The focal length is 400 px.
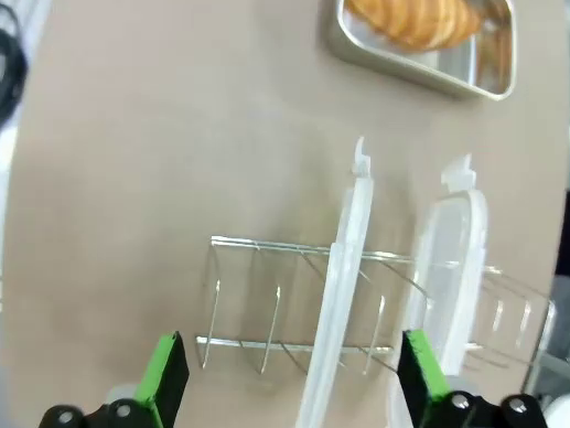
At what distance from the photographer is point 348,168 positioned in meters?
0.346

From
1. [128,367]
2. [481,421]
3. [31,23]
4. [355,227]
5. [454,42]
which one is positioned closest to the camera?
[481,421]

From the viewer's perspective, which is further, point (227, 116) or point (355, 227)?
point (227, 116)

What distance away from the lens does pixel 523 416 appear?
0.078 meters

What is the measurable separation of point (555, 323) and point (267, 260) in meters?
1.863

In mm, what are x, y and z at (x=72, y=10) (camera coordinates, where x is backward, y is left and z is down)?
(-283, 184, -180)

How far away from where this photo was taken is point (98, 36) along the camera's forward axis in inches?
11.45

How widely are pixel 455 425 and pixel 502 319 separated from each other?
389 millimetres

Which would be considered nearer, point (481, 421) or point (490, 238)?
point (481, 421)

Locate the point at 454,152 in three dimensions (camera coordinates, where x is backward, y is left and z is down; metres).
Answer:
(-0.370, -0.169, -0.061)

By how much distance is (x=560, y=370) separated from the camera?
1.430 meters

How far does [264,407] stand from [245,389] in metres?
0.027

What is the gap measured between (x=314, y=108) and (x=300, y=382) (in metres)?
0.248

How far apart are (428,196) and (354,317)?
0.437 ft

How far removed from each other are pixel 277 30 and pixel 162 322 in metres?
0.271

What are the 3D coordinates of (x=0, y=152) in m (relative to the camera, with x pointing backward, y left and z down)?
(-0.383, 0.334, -0.074)

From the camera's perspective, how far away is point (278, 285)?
1.111ft

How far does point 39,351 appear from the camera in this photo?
294 millimetres

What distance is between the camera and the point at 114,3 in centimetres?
29.1

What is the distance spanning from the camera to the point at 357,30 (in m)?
0.340

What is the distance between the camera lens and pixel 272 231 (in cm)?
33.5

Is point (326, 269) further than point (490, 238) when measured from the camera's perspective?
No

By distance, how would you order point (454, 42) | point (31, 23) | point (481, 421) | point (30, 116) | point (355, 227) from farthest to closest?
point (31, 23) → point (454, 42) → point (30, 116) → point (355, 227) → point (481, 421)
